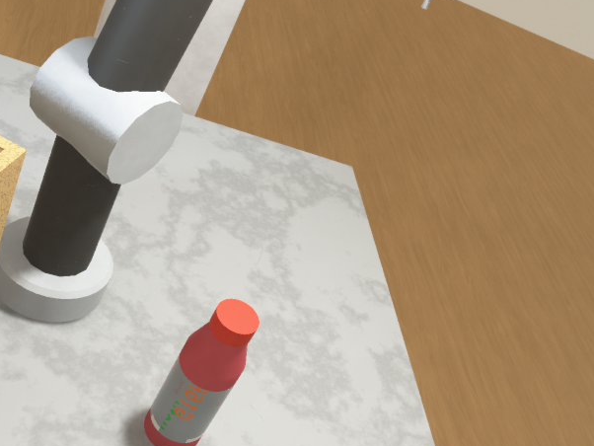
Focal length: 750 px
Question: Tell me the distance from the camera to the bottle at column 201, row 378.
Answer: About 0.494m.

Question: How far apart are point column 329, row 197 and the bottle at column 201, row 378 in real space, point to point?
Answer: About 0.435m.

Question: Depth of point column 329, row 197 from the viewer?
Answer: About 0.896m.

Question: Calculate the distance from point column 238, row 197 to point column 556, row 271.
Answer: About 2.195m.

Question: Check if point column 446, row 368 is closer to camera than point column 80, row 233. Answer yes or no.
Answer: No.

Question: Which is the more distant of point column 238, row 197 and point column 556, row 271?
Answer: Point column 556, row 271.

